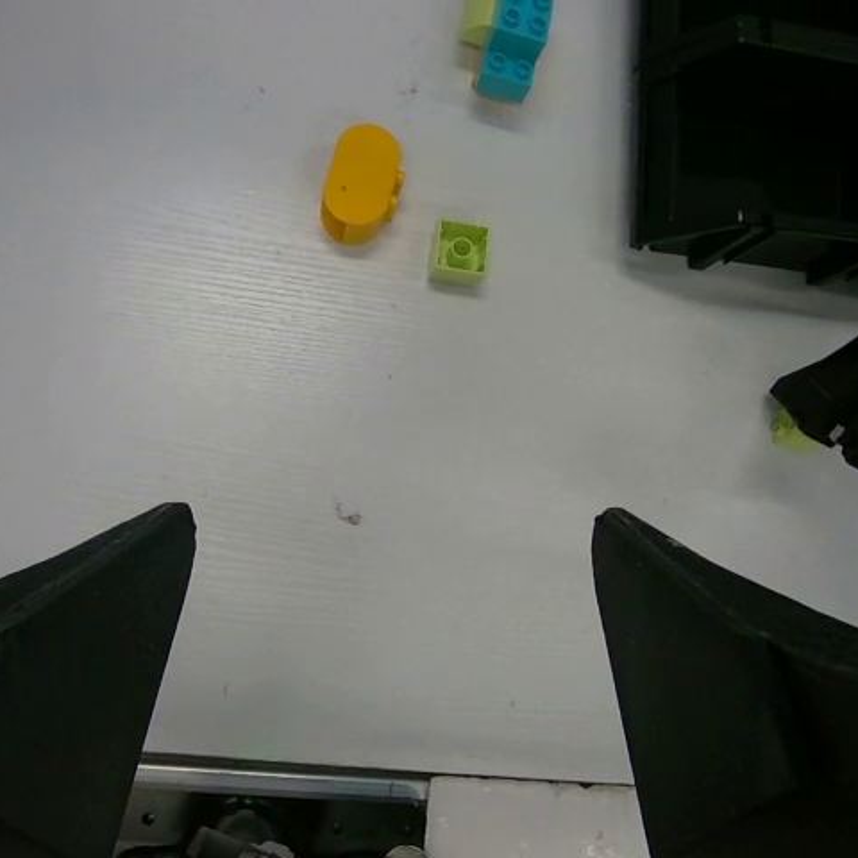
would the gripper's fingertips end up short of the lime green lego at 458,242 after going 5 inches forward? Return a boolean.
True
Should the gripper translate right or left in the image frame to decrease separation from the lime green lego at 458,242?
right
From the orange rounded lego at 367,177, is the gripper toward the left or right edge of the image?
right
